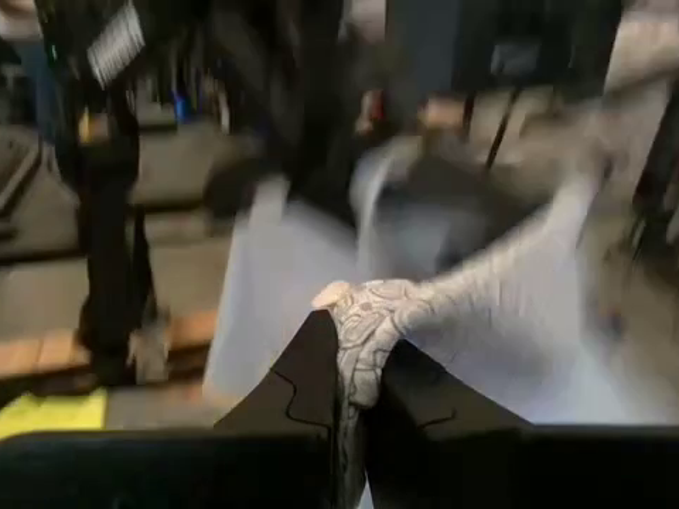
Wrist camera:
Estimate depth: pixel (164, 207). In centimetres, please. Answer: Roughly 95cm
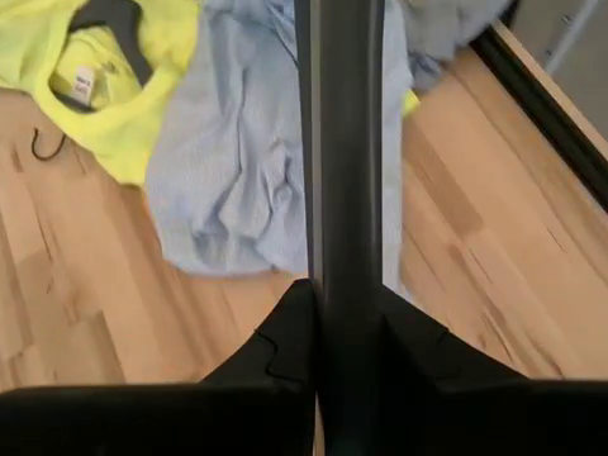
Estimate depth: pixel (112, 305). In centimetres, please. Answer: Roughly 45cm
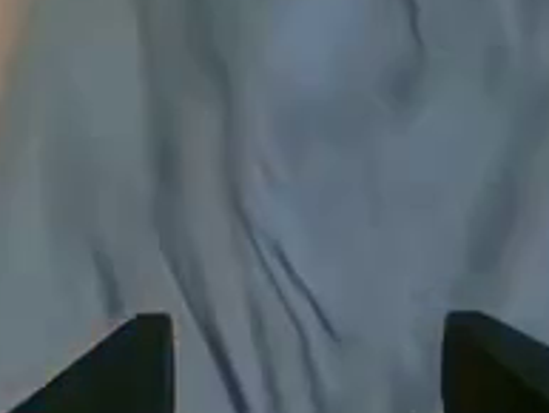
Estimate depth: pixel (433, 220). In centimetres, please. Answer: Roughly 31cm
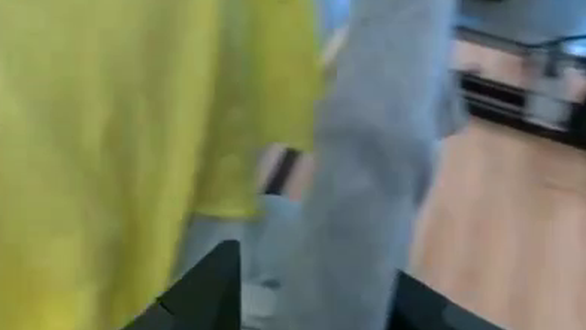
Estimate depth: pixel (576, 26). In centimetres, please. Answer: Roughly 241cm
